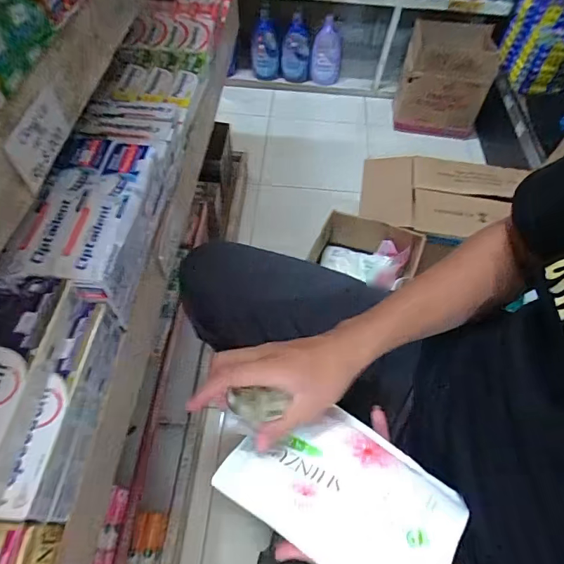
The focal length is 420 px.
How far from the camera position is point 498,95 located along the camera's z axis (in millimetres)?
1468

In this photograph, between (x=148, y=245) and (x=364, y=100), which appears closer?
(x=148, y=245)

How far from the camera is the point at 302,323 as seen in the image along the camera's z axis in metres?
0.567

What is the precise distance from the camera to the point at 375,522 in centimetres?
33.2

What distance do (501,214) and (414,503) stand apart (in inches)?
39.11

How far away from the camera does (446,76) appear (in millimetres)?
1439

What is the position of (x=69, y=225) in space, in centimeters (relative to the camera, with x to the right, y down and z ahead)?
(-23.9, -6.4, 46.9)

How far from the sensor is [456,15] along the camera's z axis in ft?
4.725

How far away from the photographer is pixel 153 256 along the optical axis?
0.597 metres

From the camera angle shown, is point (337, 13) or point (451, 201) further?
point (337, 13)

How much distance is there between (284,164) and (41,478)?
4.336 feet

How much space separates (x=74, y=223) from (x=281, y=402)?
306 millimetres

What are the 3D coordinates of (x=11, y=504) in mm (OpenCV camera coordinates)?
(-222, 183, 348)

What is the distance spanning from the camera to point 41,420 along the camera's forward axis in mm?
387

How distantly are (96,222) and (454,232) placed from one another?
35.67 inches

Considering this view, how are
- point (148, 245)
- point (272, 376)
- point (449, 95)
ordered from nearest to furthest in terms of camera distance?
point (272, 376)
point (148, 245)
point (449, 95)

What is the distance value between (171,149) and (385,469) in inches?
20.03

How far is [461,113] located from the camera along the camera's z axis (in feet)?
4.923

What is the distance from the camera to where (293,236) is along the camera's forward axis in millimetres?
2040

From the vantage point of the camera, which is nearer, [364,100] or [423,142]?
[423,142]

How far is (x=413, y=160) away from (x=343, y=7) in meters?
0.800

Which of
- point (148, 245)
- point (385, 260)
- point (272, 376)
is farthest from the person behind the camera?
point (385, 260)

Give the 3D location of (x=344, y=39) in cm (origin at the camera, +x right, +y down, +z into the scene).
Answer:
(26.0, -100.5, 169.7)
